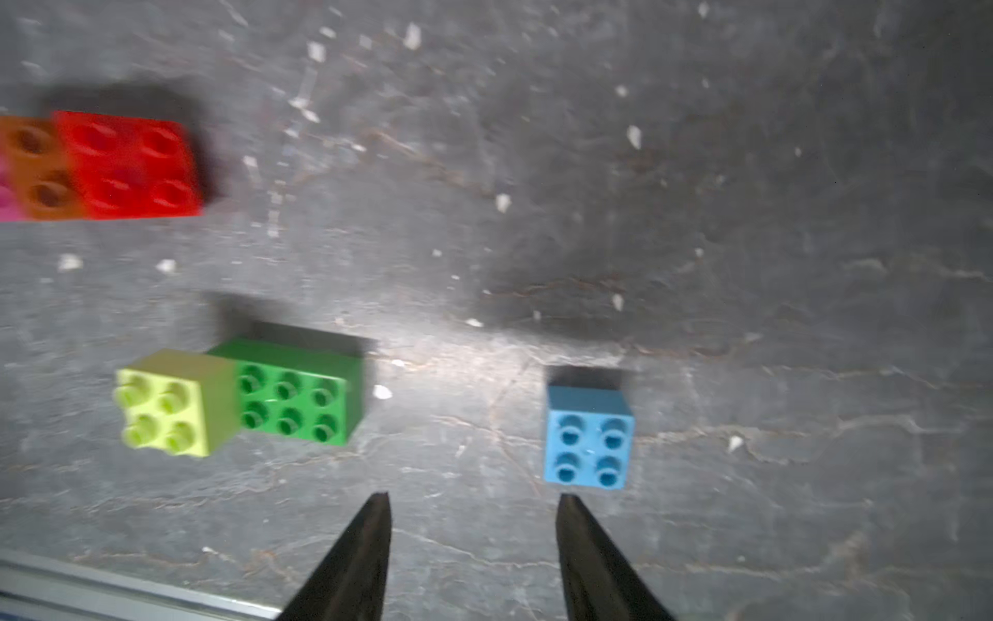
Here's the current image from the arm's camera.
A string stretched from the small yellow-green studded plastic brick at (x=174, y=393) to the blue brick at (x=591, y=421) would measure 159 millimeters.
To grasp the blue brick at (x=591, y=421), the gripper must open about 31 millimeters.
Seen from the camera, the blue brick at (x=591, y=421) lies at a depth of 135 millimeters.
